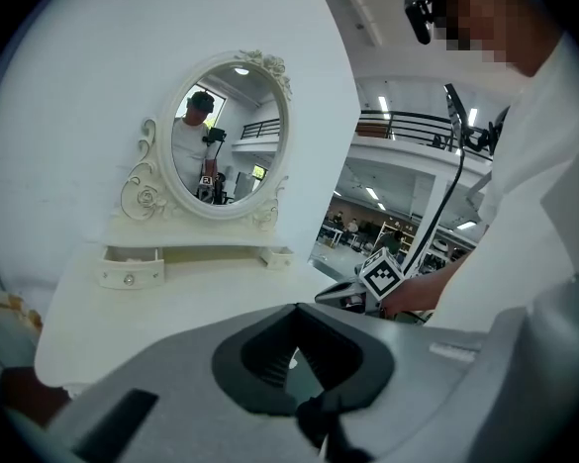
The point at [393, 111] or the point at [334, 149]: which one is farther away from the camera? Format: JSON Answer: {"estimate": "point at [393, 111]"}
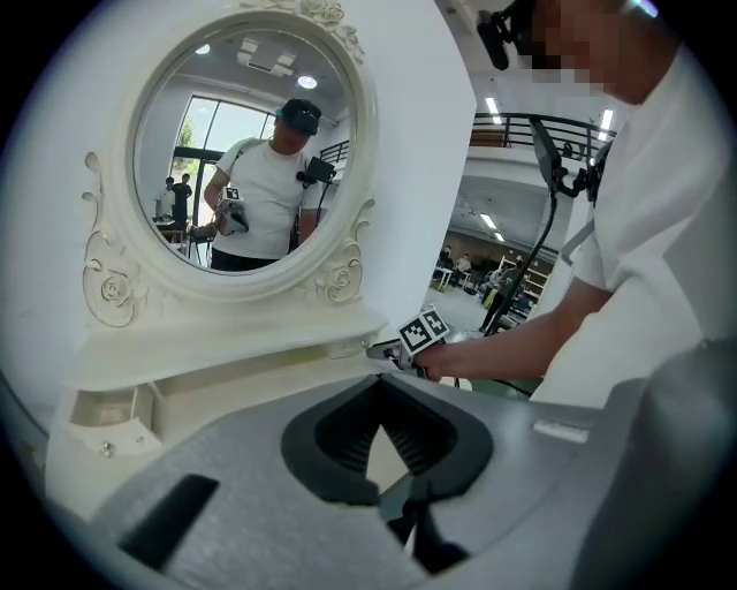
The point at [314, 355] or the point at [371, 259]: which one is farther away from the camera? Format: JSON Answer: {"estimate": "point at [371, 259]"}
